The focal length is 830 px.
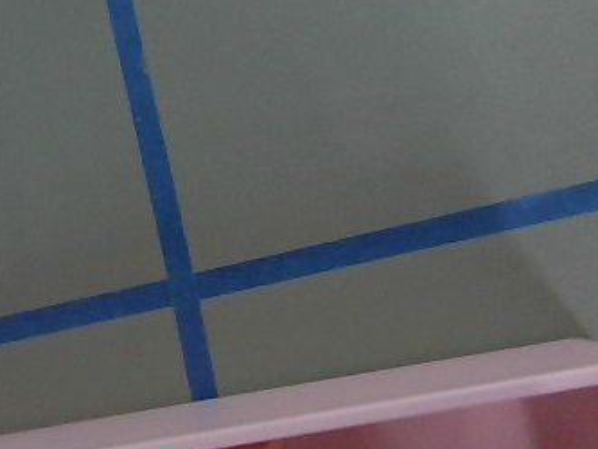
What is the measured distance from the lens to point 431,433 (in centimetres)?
29.5

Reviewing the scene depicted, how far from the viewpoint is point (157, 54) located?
0.313 m

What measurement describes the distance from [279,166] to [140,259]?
64 millimetres

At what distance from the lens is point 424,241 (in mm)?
300

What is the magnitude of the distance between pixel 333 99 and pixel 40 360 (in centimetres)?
15.0

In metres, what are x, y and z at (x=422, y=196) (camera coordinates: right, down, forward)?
(0.044, -0.010, 0.300)

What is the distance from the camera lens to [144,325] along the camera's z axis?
12.34 inches

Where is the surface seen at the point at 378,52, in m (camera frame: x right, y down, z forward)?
(0.029, -0.063, 0.302)

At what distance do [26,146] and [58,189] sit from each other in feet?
0.072

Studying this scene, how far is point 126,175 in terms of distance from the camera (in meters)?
0.315

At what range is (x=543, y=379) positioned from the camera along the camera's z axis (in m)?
0.202

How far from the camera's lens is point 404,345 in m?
0.301

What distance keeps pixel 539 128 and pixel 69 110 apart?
0.578ft

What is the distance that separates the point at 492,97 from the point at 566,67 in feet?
0.089

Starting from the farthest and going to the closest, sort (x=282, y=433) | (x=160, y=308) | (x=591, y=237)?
(x=160, y=308), (x=591, y=237), (x=282, y=433)

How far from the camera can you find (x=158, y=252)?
12.32 inches

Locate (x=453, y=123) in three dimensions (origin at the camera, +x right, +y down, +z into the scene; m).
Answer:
(0.055, -0.037, 0.299)

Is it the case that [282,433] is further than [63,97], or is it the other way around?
[63,97]

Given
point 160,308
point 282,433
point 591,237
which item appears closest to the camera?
point 282,433

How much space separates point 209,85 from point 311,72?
0.039 m

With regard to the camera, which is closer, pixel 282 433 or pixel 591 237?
pixel 282 433

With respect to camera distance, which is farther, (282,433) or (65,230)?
(65,230)

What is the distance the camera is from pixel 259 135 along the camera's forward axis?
1.010ft
